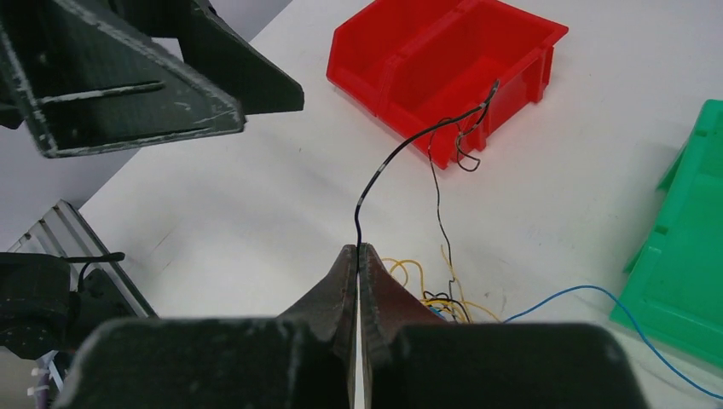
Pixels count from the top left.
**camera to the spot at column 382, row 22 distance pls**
50.3 cm.

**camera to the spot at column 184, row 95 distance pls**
15.8 cm.

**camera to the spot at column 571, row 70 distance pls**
43.5 cm.

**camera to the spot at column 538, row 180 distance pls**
37.8 cm.

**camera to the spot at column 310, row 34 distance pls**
64.1 cm.

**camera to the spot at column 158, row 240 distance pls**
50.4 cm.

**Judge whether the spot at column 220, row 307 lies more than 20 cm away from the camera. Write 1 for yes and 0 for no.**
1

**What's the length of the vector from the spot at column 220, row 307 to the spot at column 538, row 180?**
37.4 cm.

